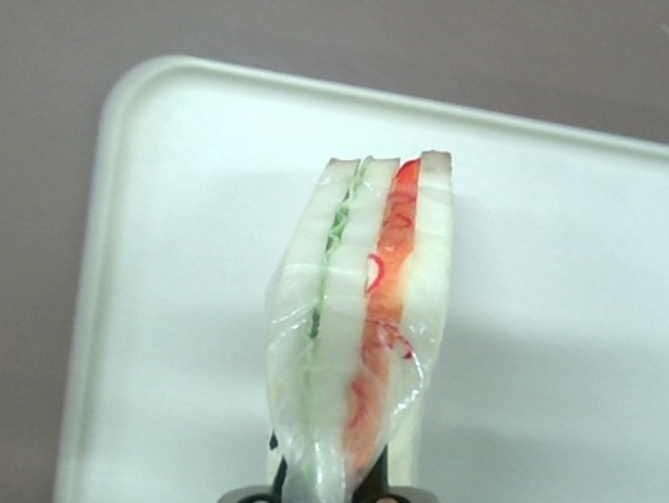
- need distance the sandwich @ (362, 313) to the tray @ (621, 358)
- 0.180m
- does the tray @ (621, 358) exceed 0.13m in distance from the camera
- yes
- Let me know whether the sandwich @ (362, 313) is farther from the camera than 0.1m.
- yes
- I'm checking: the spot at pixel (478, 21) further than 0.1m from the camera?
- yes
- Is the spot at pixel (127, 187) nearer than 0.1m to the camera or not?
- no
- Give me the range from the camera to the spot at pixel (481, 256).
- 0.265m
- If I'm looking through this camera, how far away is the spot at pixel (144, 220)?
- 0.269m
